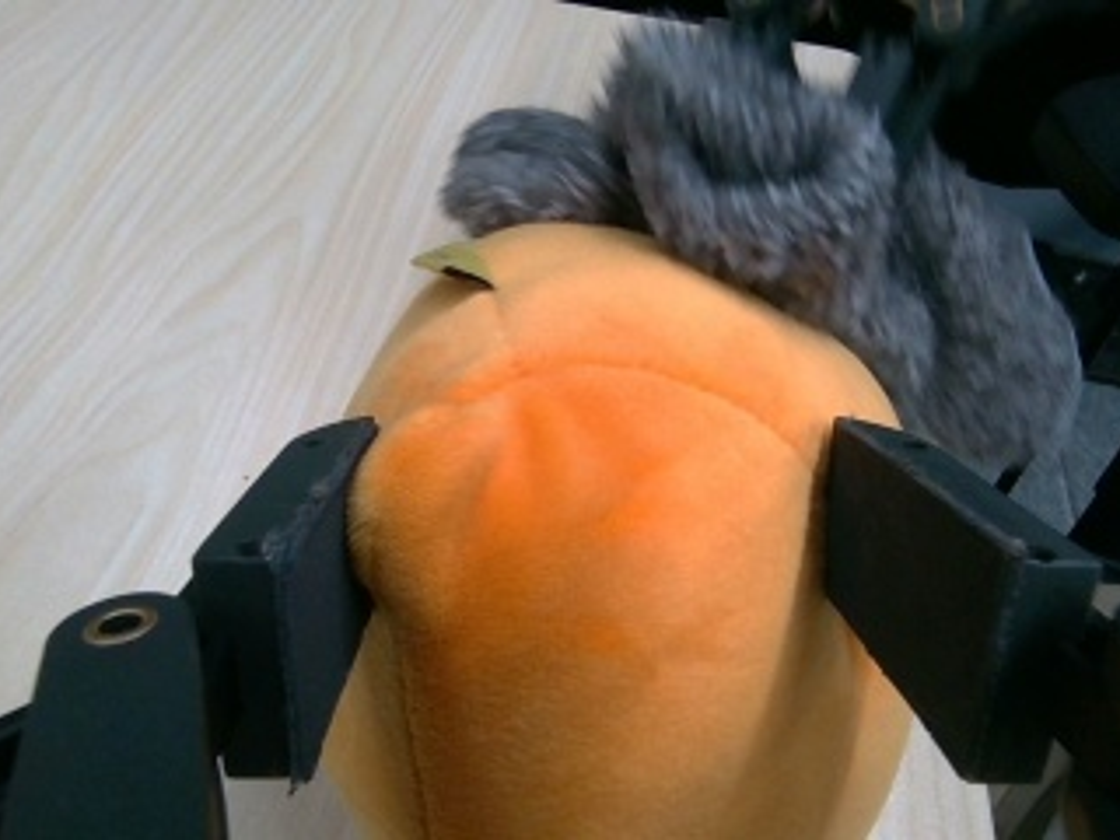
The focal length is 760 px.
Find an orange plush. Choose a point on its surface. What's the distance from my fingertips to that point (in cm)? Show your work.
Where the fingertips would meet: at (600, 470), depth ≈ 11.4 cm
Orange plush: at (600, 561), depth ≈ 8.2 cm
Forward = object depth - fingertip depth = 8.2 - 11.4 = -3.2 cm
Right of the fingertips ≈ -0.3 cm
Down from the fingertips ≈ 0.8 cm
Total distance = √(forward² + right² + down²) = √((-3.2)² + (-0.3)² + 0.8²) = 3.3 cm
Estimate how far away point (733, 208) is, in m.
0.117
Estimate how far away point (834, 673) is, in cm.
9.4
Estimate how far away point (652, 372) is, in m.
0.091
